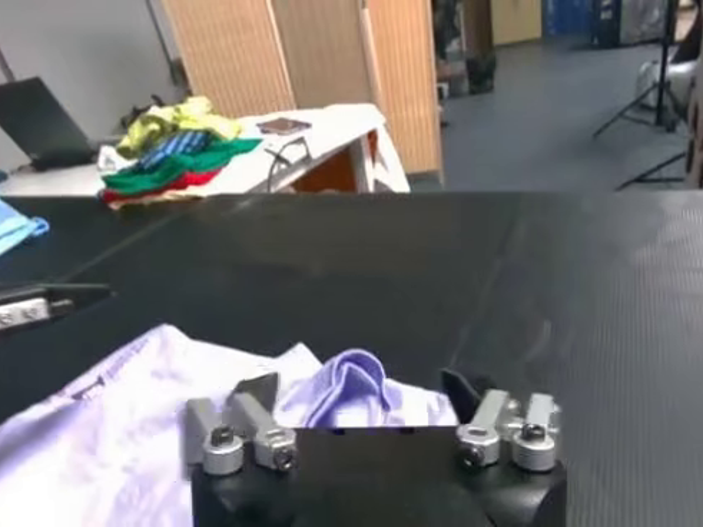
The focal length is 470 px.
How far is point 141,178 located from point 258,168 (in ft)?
0.700

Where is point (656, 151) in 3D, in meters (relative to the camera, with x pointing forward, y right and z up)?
(2.523, 1.613, 0.594)

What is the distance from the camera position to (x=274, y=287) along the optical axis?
46.6cm

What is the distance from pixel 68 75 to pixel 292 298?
3638 millimetres

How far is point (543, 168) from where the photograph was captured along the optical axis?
266.4cm

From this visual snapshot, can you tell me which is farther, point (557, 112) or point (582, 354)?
point (557, 112)

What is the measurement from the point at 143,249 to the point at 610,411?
58.1 centimetres

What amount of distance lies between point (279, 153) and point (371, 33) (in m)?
1.429

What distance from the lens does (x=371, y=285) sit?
1.405 feet

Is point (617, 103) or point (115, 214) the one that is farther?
point (617, 103)

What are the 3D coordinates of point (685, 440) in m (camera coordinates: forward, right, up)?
(0.236, 0.166, -0.088)

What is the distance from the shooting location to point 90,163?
1363mm

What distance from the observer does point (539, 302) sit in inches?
13.95

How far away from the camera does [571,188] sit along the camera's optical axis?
7.759 feet

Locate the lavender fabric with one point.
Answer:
[355, 387]

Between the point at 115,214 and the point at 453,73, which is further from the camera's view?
the point at 453,73

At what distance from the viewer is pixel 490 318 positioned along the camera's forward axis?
351 millimetres

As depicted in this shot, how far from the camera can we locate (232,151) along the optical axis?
3.091 feet
